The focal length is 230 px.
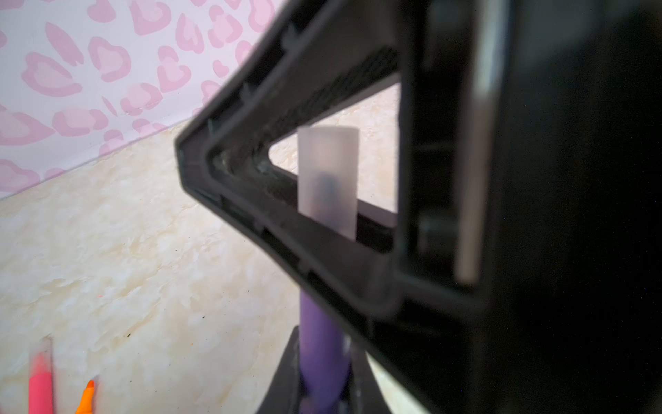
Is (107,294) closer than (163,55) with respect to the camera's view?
Yes

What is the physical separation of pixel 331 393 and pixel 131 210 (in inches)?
17.28

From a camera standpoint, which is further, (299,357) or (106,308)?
(106,308)

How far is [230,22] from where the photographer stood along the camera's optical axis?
19.67 inches

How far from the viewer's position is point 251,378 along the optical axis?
241 millimetres

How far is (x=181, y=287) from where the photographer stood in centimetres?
29.8

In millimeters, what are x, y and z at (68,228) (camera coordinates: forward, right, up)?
(354, -389, -32)

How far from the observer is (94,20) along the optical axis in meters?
0.376

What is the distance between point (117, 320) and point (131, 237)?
115 millimetres

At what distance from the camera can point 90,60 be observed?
39.7 centimetres

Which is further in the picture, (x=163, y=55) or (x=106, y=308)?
(x=163, y=55)

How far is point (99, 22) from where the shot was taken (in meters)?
0.380

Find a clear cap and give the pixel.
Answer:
[328, 171]

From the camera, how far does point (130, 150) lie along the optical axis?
0.458m

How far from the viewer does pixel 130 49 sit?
42.2 centimetres

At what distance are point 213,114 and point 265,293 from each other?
0.270 metres

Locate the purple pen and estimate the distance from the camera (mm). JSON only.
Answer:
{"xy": [320, 344], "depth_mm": 61}

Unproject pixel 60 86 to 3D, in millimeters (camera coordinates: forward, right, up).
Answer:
(391, -441, 190)

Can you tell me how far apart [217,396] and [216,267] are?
13.4 cm
